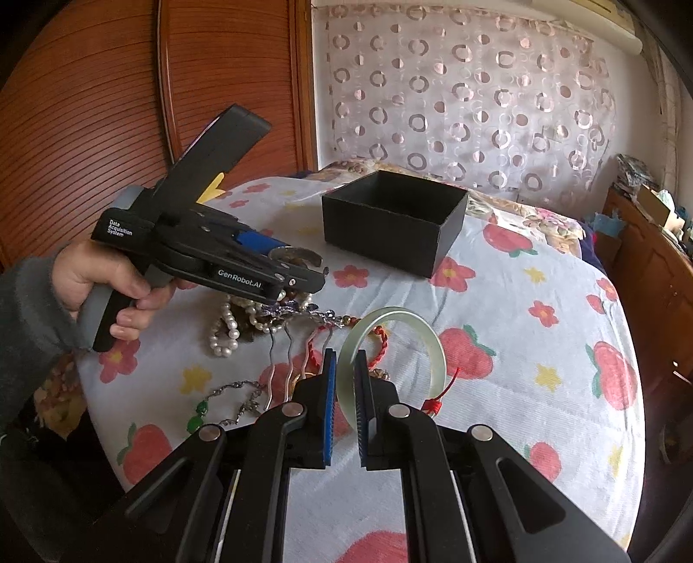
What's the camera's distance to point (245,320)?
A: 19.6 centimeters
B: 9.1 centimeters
A: 19.6 centimeters
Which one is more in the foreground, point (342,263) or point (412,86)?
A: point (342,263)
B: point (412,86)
A: point (342,263)
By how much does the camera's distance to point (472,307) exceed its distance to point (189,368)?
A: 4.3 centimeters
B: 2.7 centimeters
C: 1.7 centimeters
A: 4.3 centimeters
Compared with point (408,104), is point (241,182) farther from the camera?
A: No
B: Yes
A: No
